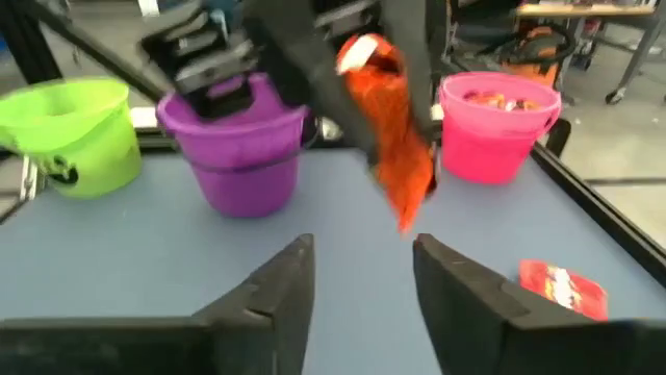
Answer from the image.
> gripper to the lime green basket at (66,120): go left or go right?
Confirmed: left.
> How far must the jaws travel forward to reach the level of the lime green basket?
Estimated 0.283m.
